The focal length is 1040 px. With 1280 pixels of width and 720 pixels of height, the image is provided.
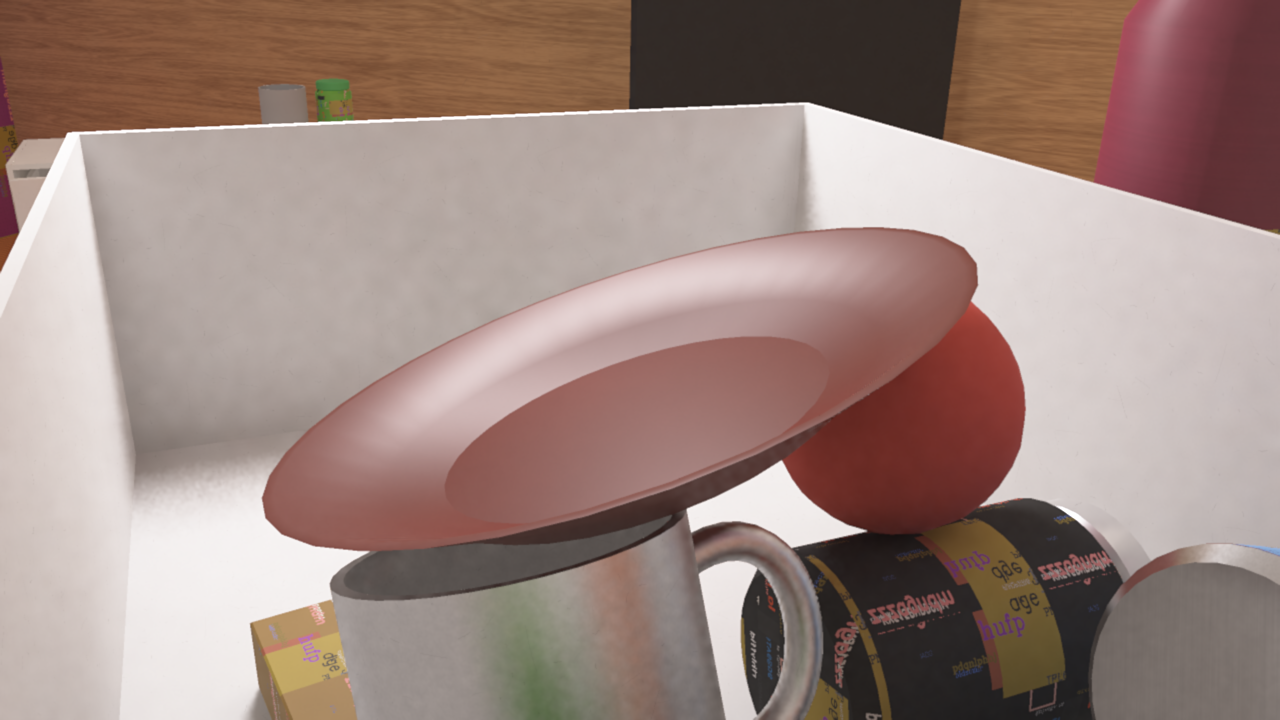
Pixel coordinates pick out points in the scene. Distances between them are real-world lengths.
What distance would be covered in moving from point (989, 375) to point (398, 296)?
358mm

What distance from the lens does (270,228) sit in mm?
533

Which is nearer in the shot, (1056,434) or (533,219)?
(1056,434)

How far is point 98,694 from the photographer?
0.33 metres

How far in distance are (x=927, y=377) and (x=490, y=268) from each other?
0.34m

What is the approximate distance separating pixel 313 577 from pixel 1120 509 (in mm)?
344

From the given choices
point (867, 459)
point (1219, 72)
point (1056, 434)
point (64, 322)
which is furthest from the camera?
point (1056, 434)

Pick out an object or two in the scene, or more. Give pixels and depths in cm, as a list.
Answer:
- jar [954, 616]: 31.1 cm

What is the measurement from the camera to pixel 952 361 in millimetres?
302

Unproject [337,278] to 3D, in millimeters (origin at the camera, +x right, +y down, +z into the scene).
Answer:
(-161, -43, 556)

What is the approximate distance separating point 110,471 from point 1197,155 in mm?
466

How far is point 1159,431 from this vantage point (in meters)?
0.42

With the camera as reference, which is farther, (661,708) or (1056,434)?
(1056,434)

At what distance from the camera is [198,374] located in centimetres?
54.5

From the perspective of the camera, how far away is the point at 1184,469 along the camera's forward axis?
0.41 meters

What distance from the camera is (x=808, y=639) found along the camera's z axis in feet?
0.87

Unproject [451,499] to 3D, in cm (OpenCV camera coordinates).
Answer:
(-4.9, 3.6, 27.2)

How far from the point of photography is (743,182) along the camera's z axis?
630 mm
